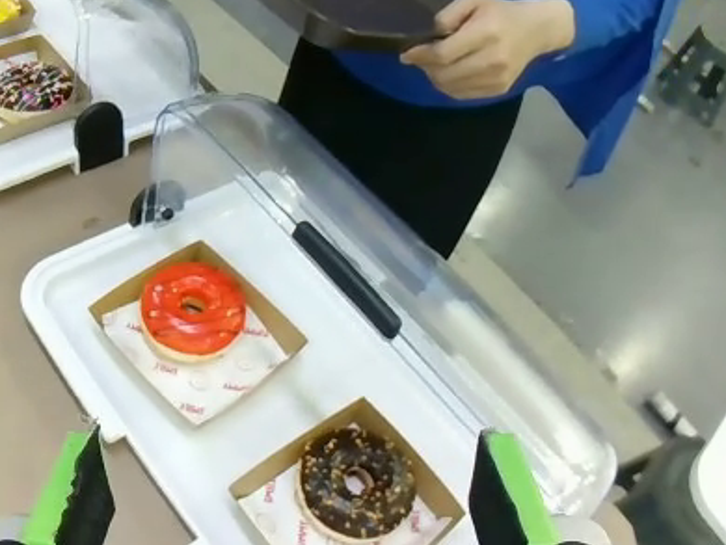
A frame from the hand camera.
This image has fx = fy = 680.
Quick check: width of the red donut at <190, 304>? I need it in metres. Approx. 0.086 metres.
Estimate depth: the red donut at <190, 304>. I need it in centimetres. Approx. 58.1 centimetres.
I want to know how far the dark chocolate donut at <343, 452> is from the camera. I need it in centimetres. Approx. 50.7 centimetres.
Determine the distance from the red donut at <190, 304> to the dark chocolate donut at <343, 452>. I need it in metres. Approx. 0.184 metres.
